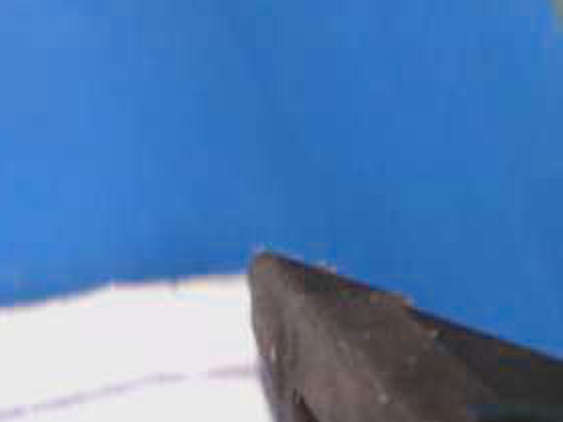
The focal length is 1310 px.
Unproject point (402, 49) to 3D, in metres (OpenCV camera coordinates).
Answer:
(0.031, -0.041, 0.341)

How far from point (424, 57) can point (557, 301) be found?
0.230 feet

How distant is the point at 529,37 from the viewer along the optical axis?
13.60 inches

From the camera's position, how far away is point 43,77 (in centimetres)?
32.1

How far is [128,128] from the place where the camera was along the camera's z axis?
32.0cm

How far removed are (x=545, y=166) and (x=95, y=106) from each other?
0.370 ft

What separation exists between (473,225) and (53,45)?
11.3 centimetres

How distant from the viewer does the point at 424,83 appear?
0.339m

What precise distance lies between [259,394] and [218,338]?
16mm

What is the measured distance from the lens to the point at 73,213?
0.309m

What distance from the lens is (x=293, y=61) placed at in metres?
0.335

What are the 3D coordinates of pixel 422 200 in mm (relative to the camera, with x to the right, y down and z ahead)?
(34, -2, 328)

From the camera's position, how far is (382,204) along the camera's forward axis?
326 millimetres

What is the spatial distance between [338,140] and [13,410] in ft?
0.344

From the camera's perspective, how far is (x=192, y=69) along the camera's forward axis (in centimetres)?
32.8

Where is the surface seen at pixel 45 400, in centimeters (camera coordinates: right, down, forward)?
(-5.3, 4.3, 29.1)

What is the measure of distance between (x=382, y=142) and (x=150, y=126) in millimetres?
58

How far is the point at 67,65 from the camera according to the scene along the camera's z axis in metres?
0.323
